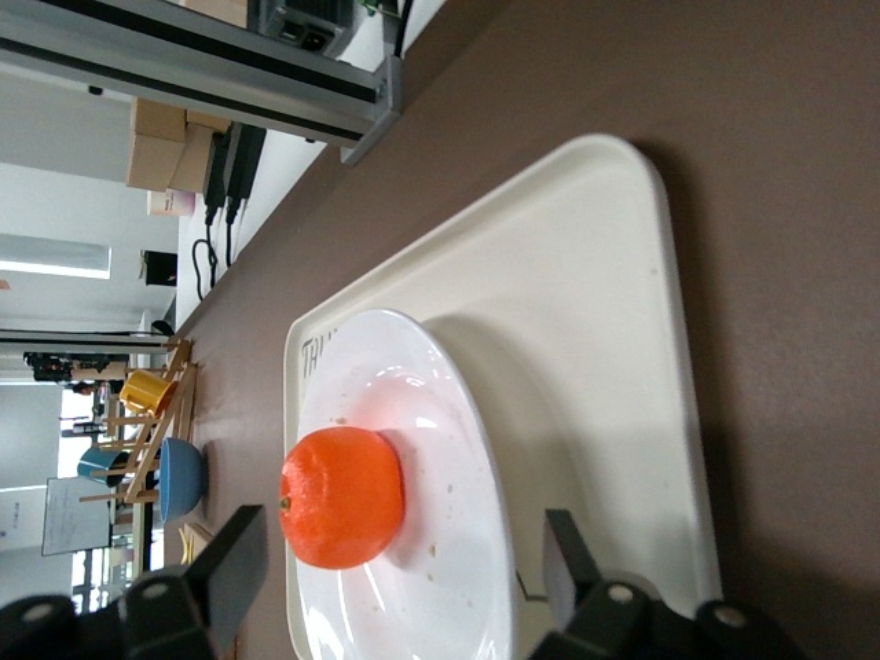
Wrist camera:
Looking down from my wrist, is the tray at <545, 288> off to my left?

No.

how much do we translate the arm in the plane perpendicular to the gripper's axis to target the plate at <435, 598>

Right 0.7 cm, down 8.7 cm.

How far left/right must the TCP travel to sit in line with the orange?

Left 4.0 cm.

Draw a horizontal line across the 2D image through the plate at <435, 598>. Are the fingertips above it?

Yes.

